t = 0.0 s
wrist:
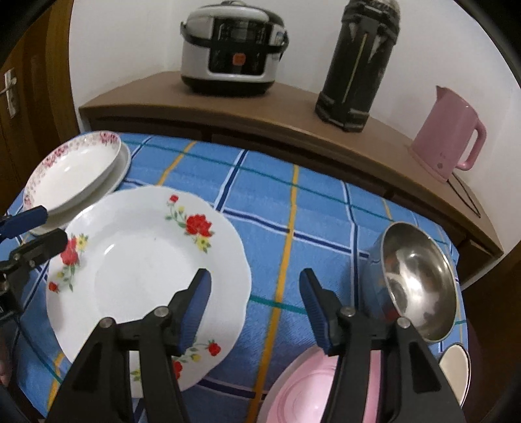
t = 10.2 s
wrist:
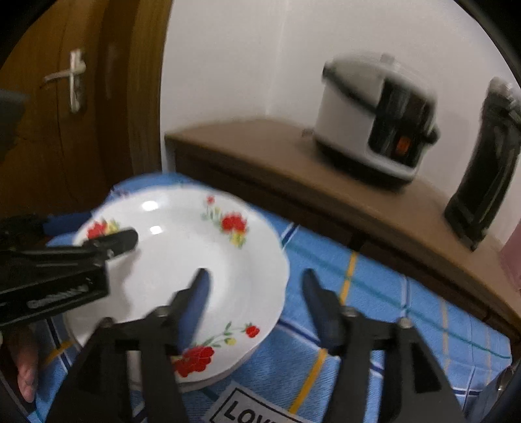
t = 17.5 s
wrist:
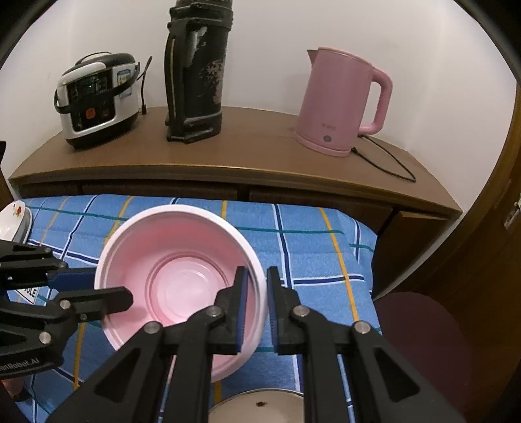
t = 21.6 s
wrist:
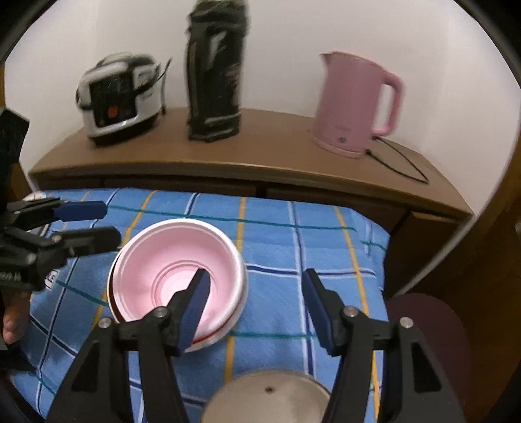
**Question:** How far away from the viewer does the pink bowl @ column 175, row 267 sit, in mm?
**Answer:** 200 mm

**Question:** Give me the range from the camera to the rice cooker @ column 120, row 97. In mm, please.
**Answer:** 286 mm

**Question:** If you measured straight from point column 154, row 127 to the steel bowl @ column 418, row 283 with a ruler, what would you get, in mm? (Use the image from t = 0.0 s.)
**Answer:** 479 mm

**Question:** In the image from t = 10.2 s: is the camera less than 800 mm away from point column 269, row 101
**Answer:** Yes

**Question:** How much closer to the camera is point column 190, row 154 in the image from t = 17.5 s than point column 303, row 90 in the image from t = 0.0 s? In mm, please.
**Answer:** 199 mm

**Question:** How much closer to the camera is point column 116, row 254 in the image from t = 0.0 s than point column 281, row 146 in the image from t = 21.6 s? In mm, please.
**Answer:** 227 mm

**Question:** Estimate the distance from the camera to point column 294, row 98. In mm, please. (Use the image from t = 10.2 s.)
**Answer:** 533 mm

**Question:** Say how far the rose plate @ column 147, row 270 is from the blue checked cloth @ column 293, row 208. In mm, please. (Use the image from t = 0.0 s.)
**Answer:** 169 mm

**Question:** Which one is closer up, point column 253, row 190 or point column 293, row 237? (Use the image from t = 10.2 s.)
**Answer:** Point column 293, row 237

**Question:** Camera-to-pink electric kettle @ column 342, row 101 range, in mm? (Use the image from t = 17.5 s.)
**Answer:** 311 mm

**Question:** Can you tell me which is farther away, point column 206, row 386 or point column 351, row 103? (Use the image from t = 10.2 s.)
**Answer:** Point column 351, row 103

